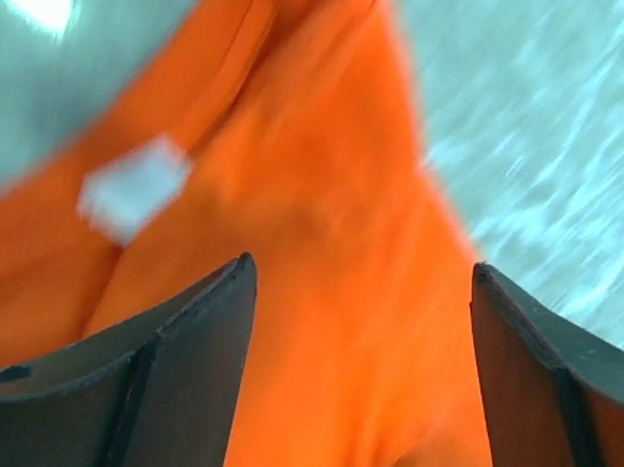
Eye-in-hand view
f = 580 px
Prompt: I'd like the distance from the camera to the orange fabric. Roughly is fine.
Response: about 21cm

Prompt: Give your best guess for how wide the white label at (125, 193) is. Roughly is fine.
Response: about 2cm

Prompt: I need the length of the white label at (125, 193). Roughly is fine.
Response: about 4cm

